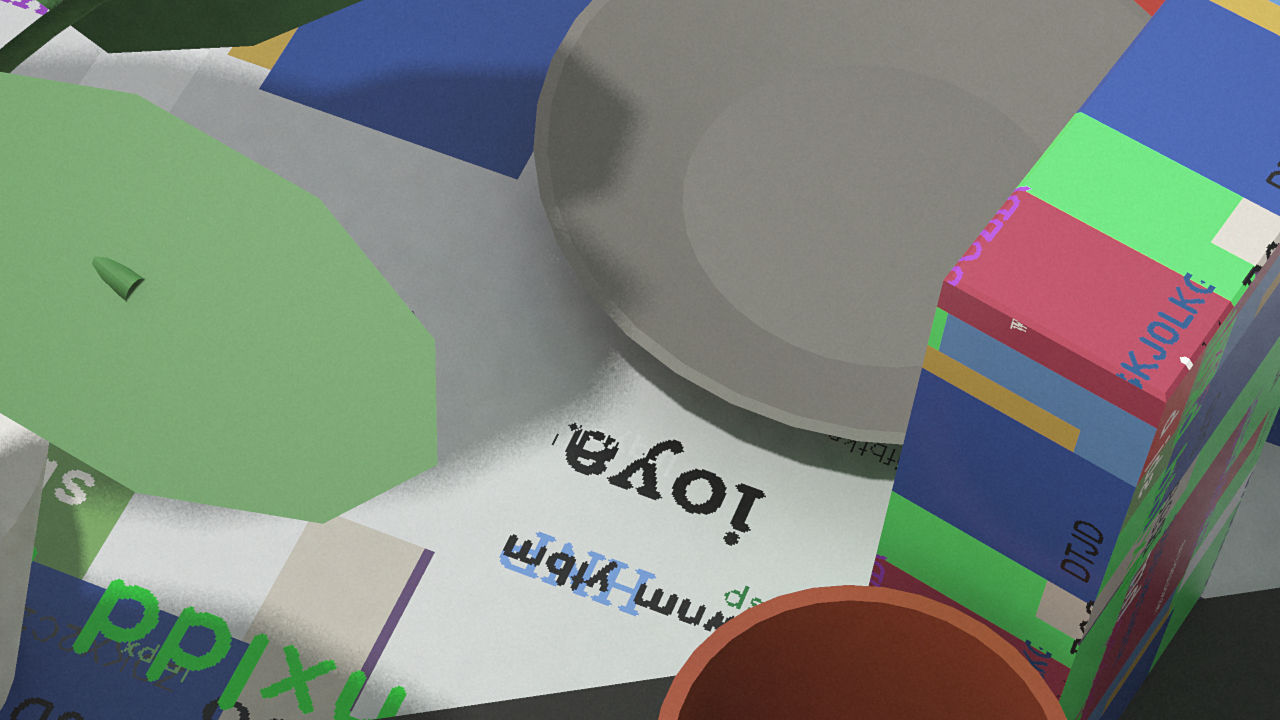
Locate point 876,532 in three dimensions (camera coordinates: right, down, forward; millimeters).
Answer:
(50, 36, 641)

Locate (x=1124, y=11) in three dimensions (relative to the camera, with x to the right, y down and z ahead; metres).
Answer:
(0.112, -0.080, 0.705)

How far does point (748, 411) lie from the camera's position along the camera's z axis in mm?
658

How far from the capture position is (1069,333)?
45.1 cm

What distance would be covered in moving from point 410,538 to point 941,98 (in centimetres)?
17.2

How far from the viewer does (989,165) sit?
69.9 centimetres

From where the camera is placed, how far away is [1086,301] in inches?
17.91

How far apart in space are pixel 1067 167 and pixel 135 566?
239 millimetres

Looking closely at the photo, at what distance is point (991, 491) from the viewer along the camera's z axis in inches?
19.11

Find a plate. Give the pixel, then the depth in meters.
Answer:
(802,177), 0.693 meters

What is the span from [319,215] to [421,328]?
2.1cm

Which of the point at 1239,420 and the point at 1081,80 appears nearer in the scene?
the point at 1239,420

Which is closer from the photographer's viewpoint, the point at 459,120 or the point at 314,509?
the point at 314,509

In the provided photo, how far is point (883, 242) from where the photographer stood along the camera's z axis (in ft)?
2.241

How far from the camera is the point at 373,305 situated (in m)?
0.414

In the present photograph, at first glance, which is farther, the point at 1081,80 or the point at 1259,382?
the point at 1081,80

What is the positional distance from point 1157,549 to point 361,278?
0.175 m

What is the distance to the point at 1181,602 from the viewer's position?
0.608 metres
